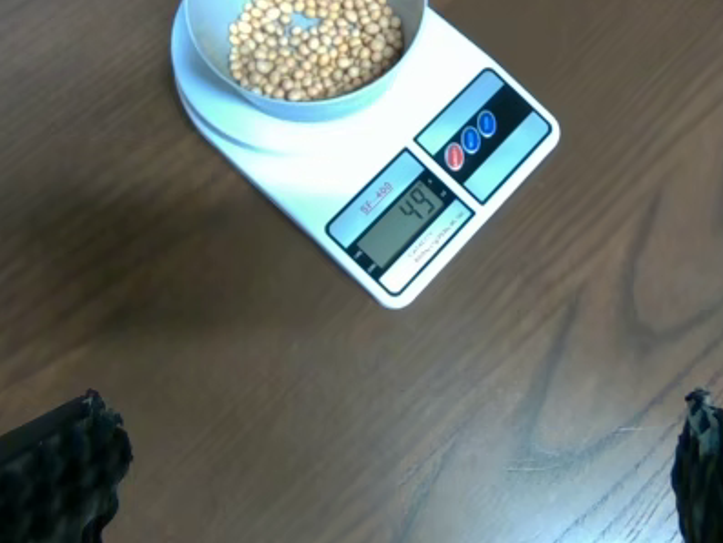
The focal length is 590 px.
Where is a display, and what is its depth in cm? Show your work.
Pixel: (419, 204)
Edges: (369, 255), (432, 192)
Span in pixels = √((432 − 369)² + (255 − 192)²) = 89 px
True span ≈ 5.1 cm
Depth = focal length × true span / span in pixels = 590 × 5.1 / 89 = 33.8 cm
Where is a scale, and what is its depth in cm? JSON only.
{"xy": [390, 177], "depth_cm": 33.7}
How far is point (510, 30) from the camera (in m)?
0.39
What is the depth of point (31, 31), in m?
0.38
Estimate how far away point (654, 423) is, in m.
0.33
